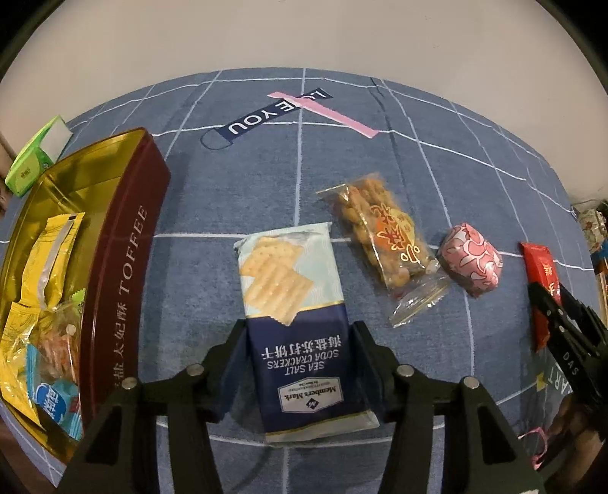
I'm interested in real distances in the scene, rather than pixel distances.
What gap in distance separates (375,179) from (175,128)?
208mm

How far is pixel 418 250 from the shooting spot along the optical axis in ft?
0.42

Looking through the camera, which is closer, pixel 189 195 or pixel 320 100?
pixel 189 195

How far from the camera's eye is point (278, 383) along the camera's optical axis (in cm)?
9.9

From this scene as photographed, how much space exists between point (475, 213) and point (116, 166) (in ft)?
1.09

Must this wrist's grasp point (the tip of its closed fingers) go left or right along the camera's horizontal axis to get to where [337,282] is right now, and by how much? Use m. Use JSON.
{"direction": "right", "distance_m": 0.020}

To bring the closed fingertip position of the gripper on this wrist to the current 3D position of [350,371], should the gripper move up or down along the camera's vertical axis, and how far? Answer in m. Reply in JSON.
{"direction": "down", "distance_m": 0.018}

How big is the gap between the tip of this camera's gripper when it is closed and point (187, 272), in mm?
76

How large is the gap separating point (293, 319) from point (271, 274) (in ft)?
0.09

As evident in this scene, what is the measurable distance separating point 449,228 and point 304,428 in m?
0.17

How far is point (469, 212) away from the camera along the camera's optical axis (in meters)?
0.17

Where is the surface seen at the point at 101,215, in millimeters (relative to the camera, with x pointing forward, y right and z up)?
(148, -175, 41)

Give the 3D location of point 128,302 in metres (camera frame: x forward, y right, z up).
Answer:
(0.110, -0.101, -0.024)

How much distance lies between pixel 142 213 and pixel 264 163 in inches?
3.90

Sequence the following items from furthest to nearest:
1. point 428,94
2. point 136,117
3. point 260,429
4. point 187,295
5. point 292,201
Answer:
point 428,94, point 136,117, point 292,201, point 187,295, point 260,429

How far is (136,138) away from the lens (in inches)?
5.12

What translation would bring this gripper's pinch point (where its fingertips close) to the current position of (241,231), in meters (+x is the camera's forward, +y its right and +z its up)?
(0.017, -0.037, 0.054)

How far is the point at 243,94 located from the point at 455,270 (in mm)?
280

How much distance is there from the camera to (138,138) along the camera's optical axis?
13.0 centimetres

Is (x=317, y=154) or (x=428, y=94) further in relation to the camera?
(x=428, y=94)

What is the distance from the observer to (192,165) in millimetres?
170

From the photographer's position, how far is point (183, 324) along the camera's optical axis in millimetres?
122

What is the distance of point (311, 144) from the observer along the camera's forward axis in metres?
0.18

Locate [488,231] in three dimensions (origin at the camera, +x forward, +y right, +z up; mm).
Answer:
(160, 171, 28)

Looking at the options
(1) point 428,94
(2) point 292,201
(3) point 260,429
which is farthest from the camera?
(1) point 428,94

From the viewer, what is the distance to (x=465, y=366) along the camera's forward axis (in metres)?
0.12

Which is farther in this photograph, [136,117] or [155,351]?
[136,117]
